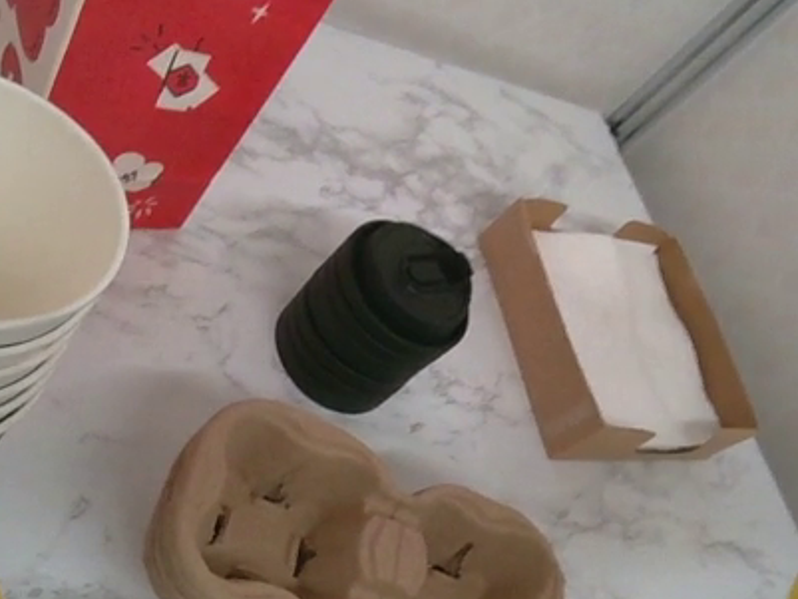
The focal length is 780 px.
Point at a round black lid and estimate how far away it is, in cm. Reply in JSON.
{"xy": [416, 281], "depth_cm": 44.1}
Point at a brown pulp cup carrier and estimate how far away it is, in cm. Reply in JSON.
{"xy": [289, 550], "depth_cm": 38.7}
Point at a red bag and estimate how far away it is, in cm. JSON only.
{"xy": [156, 8], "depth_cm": 33.3}
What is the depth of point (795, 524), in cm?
72.9
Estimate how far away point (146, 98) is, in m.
0.375
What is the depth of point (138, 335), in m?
0.441
